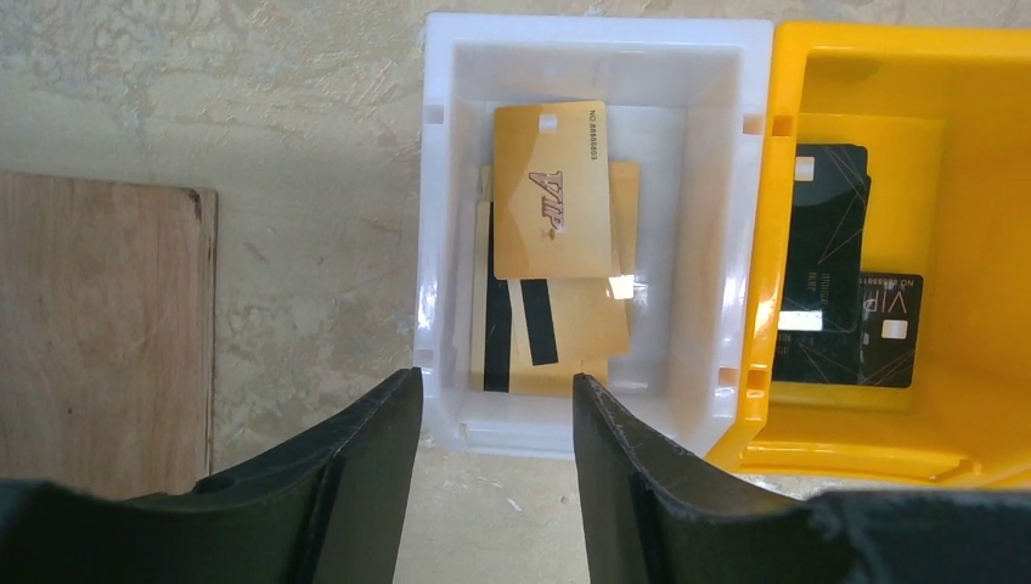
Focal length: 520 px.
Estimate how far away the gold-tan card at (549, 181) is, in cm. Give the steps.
Actual size ≈ 8.0 cm
Edge pixels: (545, 105), (556, 277)
Size in the image = sqrt((556 - 545)^2 + (277 - 105)^2) = 172 px
Distance = focal length * actual size / size in the image = 520 * 8.0 / 172 = 24.2 cm
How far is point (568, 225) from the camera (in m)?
0.248
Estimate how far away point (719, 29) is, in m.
0.176
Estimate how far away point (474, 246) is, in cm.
25.3
